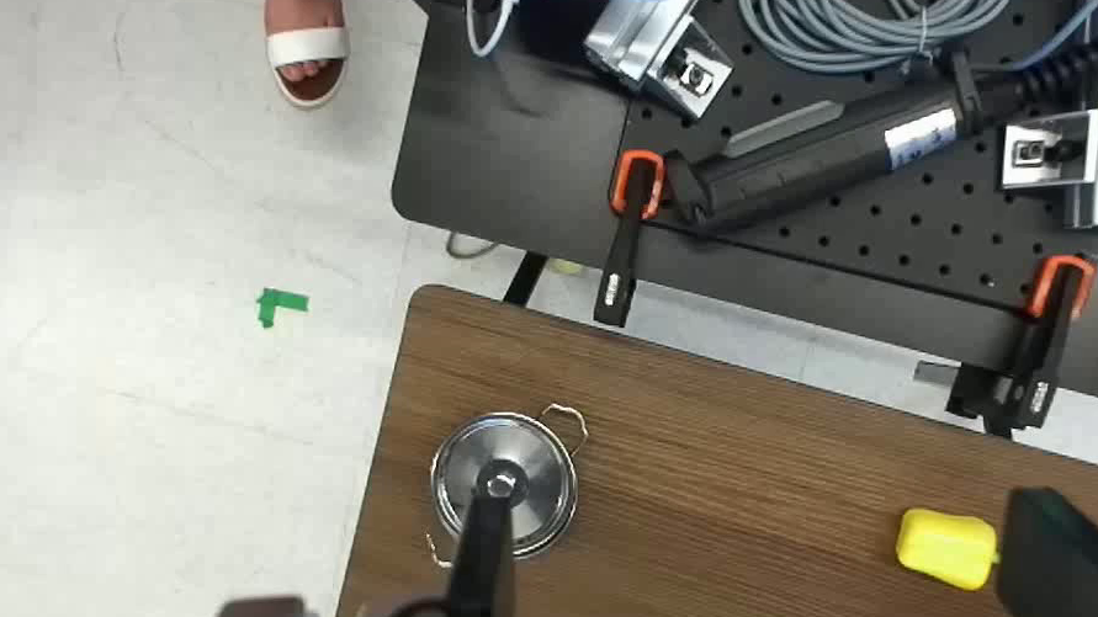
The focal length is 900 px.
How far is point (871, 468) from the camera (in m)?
0.63
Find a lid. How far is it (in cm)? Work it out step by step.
Location: (507, 448)
Edge pixels: (434, 457), (574, 504)
Size in pixels = sqrt((574 - 434)**2 + (504 - 457)**2) = 148 px
True size ~ 10.6 cm
Depth = focal length * true size / size in pixels = 900 * 10.6 / 148 = 64.5 cm
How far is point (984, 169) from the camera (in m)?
0.58
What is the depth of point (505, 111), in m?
0.61
